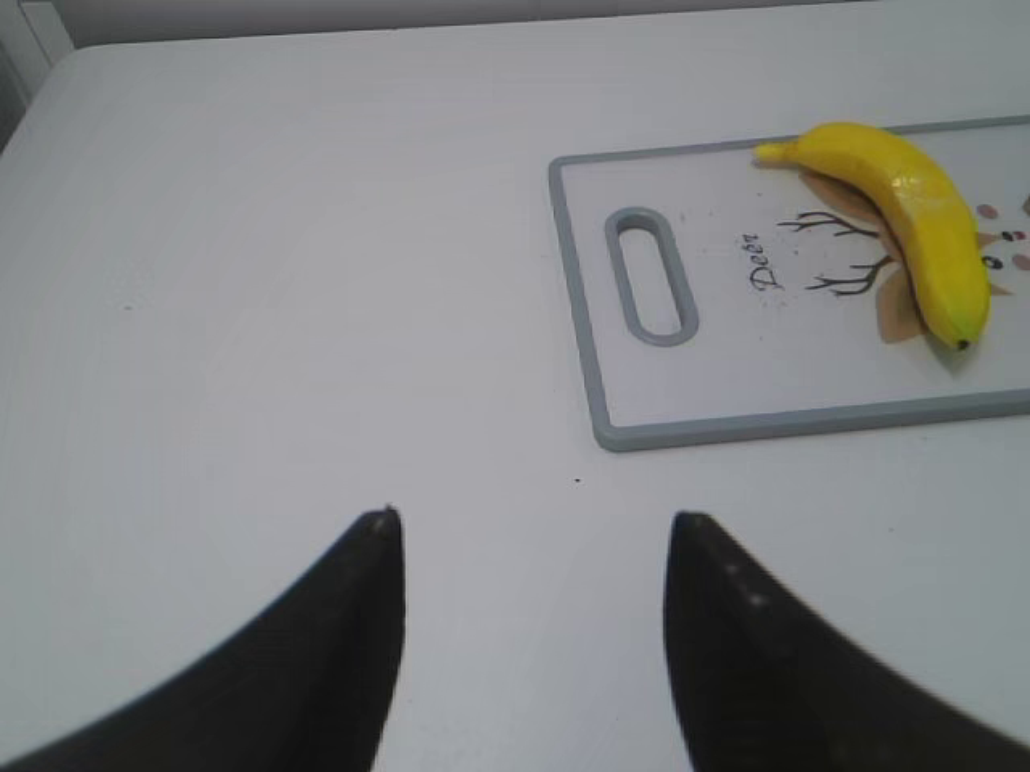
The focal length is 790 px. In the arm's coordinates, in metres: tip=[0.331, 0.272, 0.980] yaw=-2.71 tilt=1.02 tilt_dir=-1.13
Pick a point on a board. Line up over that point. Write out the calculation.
Board: at (636, 422)
Going straight down, the gripper lands: below the picture
Gap right in the picture ≈ 0.054 m
Gap up in the picture ≈ 0.171 m
Picture right, in the arm's axes = (cos(yaw), sin(yaw)) = (cos(-2.71), sin(-2.71)) = (-0.908, -0.418)
Picture up, in the arm's axes = (-sin(yaw), cos(yaw)) = (0.418, -0.908)
Move = gap right × picture right + gap up × picture up = 0.054 × (-0.908, -0.418) + 0.171 × (0.418, -0.908) = (0.022, -0.178) m
Goal = tip + move = (0.331, 0.272) + (0.022, -0.178) = (0.353, 0.094) m
Length of the move = √(0.022² + (-0.178)²) = 0.179 m
Already lined up (within 0.02 m)? 0.179 ≥ 0.02, so no
